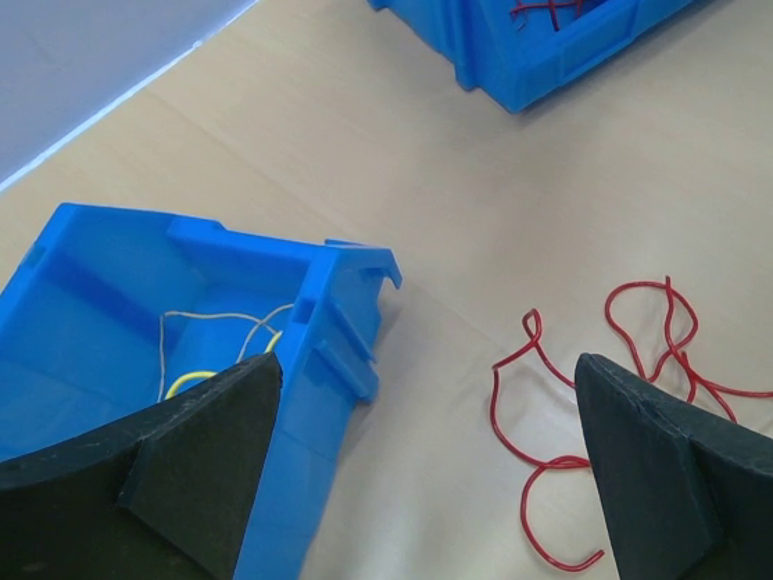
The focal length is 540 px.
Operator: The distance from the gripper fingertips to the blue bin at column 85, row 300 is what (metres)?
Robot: 0.225
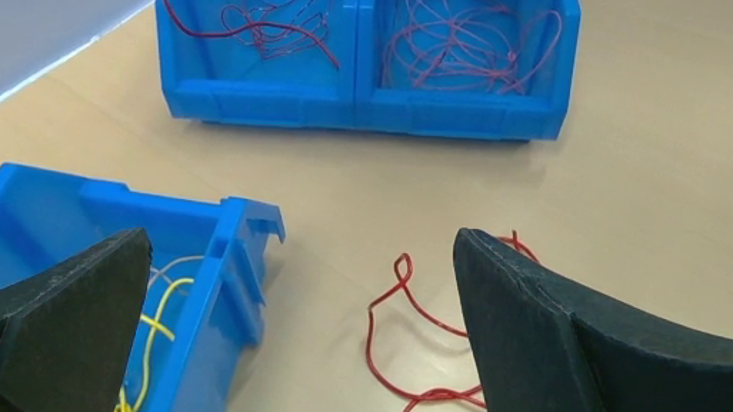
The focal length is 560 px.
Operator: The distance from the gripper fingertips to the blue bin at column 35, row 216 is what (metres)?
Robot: 0.258
